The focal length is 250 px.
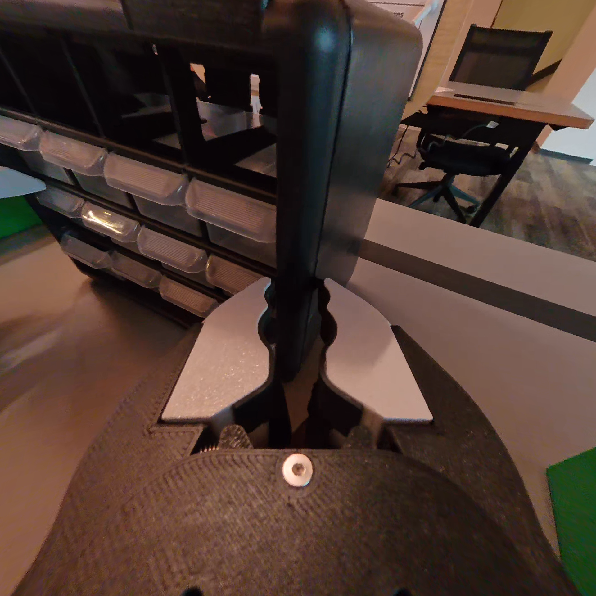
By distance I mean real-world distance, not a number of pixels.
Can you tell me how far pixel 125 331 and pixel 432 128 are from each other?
1.621 m

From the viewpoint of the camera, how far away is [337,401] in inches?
2.75

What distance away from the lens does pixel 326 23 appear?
0.061 metres

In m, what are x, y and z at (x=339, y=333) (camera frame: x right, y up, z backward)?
(0.015, -0.013, -0.090)

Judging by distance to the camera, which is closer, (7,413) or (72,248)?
(7,413)

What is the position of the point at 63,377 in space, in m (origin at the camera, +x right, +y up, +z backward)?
(-0.193, -0.065, -0.205)

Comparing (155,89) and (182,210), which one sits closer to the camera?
(182,210)

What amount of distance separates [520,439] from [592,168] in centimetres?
470.9

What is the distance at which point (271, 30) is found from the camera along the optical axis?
6.2cm

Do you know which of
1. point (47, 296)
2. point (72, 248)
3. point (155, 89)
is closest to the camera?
point (155, 89)

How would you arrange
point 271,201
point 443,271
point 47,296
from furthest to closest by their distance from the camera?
point 443,271 → point 47,296 → point 271,201

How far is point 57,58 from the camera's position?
0.138m

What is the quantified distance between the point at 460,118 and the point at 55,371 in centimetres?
166.4

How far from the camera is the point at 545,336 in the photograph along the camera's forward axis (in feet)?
0.890

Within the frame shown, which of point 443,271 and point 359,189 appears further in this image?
point 443,271

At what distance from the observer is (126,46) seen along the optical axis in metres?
0.091

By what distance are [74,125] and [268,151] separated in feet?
0.403

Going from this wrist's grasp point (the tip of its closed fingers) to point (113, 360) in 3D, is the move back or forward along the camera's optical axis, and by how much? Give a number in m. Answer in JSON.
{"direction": "forward", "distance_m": 0.074}

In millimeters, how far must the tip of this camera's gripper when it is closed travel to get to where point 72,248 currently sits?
229

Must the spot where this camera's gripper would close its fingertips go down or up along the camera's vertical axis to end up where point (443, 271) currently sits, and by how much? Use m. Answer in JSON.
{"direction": "up", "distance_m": 0.027}

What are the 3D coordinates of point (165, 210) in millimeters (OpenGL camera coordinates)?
(-82, 54, -155)

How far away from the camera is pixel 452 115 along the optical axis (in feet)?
3.976

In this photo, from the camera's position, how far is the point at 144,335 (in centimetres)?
23.7

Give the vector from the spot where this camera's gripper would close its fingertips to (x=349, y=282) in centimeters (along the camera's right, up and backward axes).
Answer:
(6.4, 1.1, -16.5)

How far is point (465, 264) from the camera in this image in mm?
351

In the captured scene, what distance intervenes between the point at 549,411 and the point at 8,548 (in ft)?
1.268

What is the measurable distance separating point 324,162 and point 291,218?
0.90 inches
